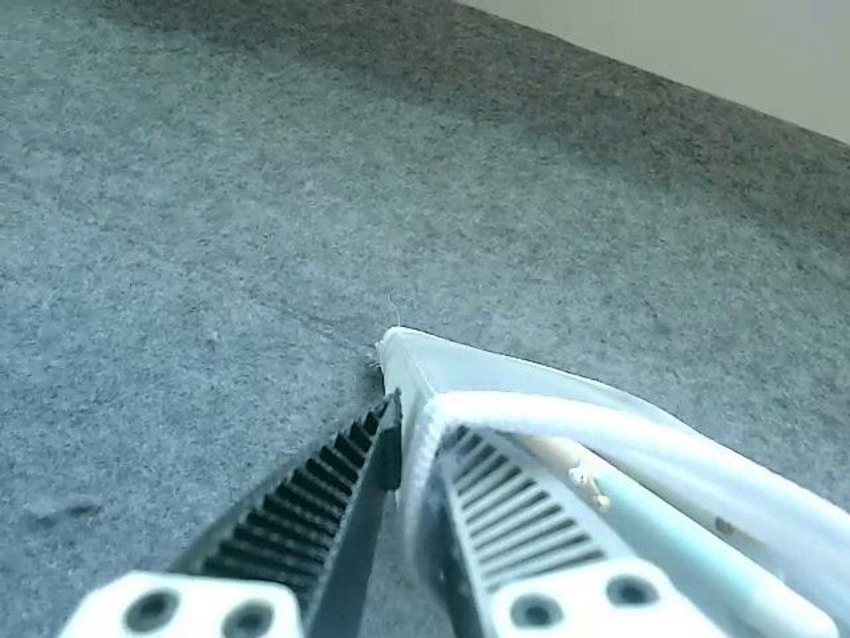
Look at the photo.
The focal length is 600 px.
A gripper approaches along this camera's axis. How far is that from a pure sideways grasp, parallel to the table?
60°.
